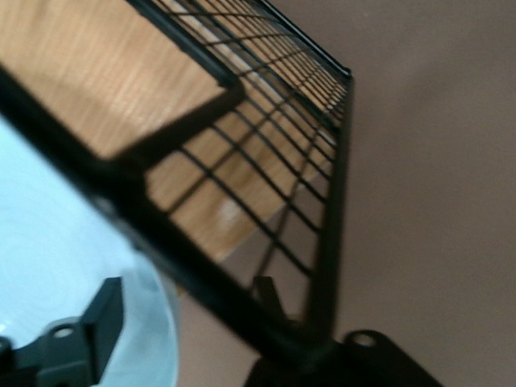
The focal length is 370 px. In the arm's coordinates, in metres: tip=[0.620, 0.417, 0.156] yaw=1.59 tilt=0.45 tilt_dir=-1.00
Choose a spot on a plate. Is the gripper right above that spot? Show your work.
Plate: at (10, 252)
Going straight down, the gripper lands at: (188, 293)
Error right in the picture ≈ -0.097 m
Error up in the picture ≈ 0.004 m
Picture right, in the arm's axes = (cos(yaw), sin(yaw)) = (cos(1.59), sin(1.59)) = (-0.019, 1.000)
Picture up, in the arm's axes = (-sin(yaw), cos(yaw)) = (-1.000, -0.019)
Move = error right * picture right + error up * picture up = -0.097 * (-0.019, 1.000) + 0.004 * (-1.000, -0.019) = (-0.002, -0.097) m
Target = tip + move = (0.620, 0.417) + (-0.002, -0.097) = (0.618, 0.320) m
Distance to move = sqrt((-0.002)^2 + (-0.097)^2) = 0.097 m
Lined up (within 0.02 m)? 0.097 >= 0.02, so no
